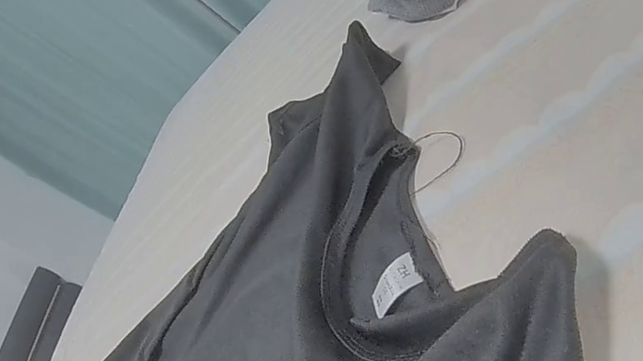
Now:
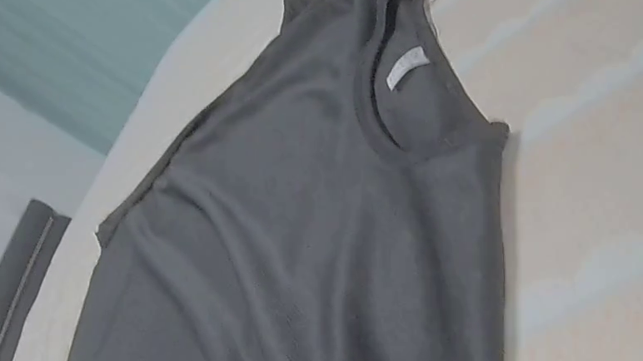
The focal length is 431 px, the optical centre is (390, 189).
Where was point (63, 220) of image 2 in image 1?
[73, 287]
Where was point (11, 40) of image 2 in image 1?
[11, 108]
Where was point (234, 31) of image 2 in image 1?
[223, 126]
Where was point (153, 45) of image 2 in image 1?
[154, 111]
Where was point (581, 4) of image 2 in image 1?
out of view
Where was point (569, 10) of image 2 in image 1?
out of view
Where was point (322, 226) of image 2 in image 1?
out of view
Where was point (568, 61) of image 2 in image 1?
out of view
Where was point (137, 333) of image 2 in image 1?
out of view
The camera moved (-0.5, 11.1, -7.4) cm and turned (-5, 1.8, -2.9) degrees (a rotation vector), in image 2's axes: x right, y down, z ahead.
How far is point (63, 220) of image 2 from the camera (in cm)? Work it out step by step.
In image 1: (73, 287)
Lens distortion: too large to triangulate
Depth ≈ 211.4 cm
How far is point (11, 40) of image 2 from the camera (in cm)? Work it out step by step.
In image 1: (11, 108)
Lens distortion: too large to triangulate
Depth ≈ 172.4 cm
